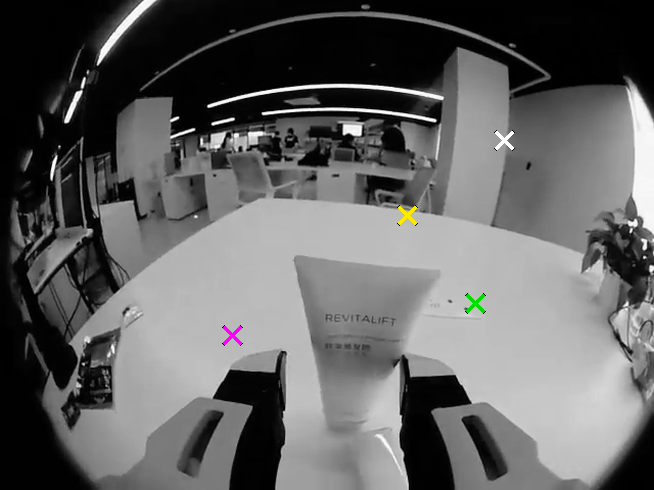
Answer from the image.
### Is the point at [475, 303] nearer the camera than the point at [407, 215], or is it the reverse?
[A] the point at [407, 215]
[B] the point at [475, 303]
[B] the point at [475, 303]

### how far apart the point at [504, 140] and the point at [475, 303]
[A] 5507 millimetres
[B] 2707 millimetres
[B] 2707 millimetres

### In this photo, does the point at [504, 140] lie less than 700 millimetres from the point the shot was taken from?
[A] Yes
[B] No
[B] No

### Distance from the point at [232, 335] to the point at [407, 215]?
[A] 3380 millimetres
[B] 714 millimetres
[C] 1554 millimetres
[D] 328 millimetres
[B] 714 millimetres

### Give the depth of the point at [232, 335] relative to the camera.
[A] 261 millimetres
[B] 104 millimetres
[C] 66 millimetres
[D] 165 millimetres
[A] 261 millimetres

